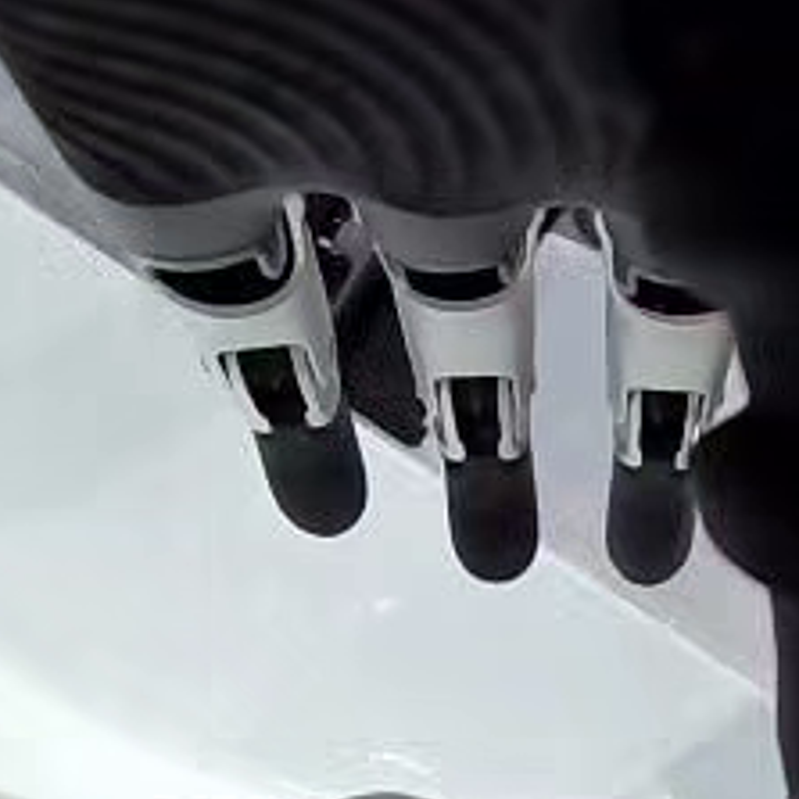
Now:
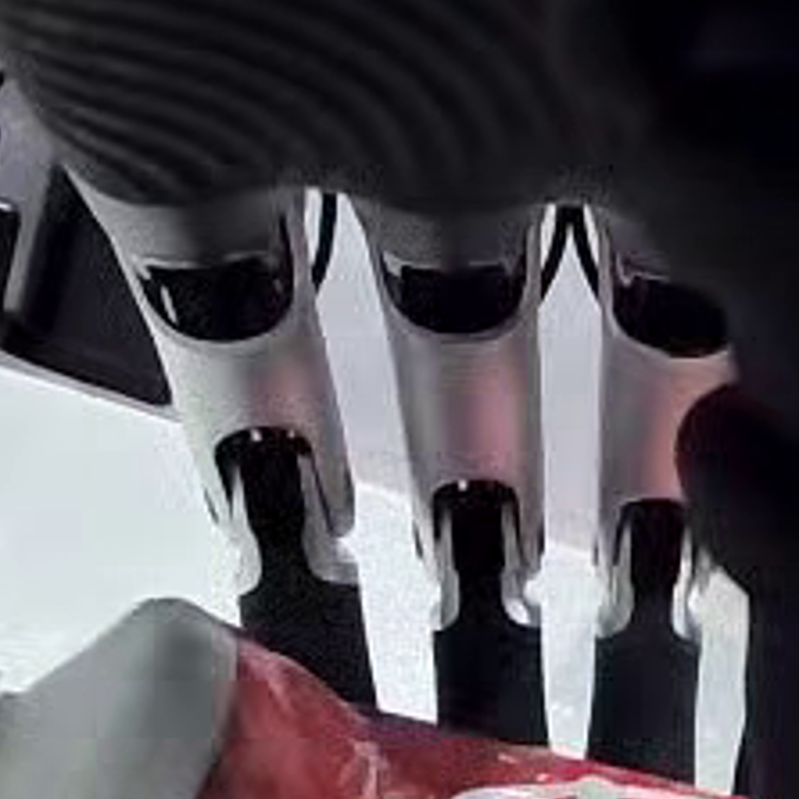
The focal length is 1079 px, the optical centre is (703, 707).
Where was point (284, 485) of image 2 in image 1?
moved
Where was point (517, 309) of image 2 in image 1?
on the gripper
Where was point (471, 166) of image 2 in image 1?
on the gripper
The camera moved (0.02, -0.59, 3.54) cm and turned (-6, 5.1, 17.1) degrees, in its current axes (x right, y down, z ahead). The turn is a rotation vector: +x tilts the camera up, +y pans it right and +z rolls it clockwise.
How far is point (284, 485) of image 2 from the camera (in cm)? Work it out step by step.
Same point in image 1: it moved, so can't triangulate
Depth: about 14.2 cm
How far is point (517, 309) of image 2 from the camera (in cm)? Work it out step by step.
Same point in image 1: it moves with the camera, so can't triangulate
Depth: about 14.0 cm
